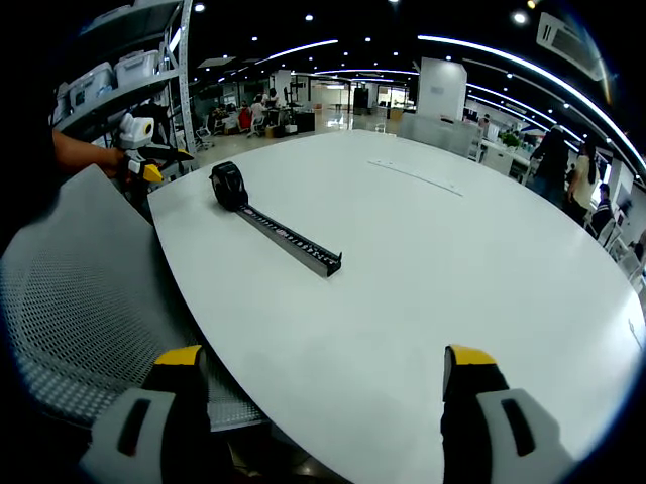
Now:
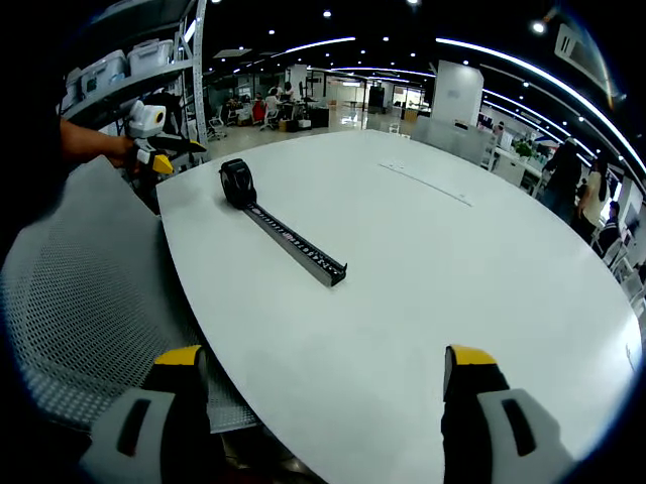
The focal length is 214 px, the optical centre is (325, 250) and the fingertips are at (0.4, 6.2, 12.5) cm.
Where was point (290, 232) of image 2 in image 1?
[283, 228]
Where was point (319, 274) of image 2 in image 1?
[315, 266]
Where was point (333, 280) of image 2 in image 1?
[329, 271]
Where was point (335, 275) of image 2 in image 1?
[331, 265]
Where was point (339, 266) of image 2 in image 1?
[334, 256]
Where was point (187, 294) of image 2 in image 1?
[185, 298]
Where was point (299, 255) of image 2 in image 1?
[293, 250]
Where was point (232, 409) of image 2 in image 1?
[236, 406]
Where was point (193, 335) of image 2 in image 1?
[193, 336]
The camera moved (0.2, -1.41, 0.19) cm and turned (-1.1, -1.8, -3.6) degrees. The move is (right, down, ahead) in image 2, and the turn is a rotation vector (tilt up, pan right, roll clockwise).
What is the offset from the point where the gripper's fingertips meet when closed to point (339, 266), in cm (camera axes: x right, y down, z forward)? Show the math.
Same point in image 1: (334, 256)
Lens distortion: too large to triangulate
Estimated depth ≈ 25.4 cm
Right of the camera = (x - centre x) * depth / focal length = (339 - 325) * 25.4 / 214 = 1.7 cm
Down from the camera = (y - centre y) * depth / focal length = (266 - 250) * 25.4 / 214 = 1.9 cm
Offset = (right, down, depth) - fingertips = (1.7, 1.9, 25.4) - (0.4, 6.2, 12.5) = (1.3, -4.3, 12.9) cm
Is that point where the fingertips would close? no
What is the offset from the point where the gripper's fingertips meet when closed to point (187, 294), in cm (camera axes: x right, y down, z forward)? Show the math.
Same point in image 1: (185, 298)
Lens distortion: too large to triangulate
Estimated depth ≈ 22.6 cm
Right of the camera ≈ -17.5 cm
Down from the camera ≈ 5.7 cm
Offset = (right, down, depth) - fingertips = (-17.5, 5.7, 22.6) - (0.4, 6.2, 12.5) = (-17.9, -0.5, 10.1) cm
Is that point where the fingertips would close? no
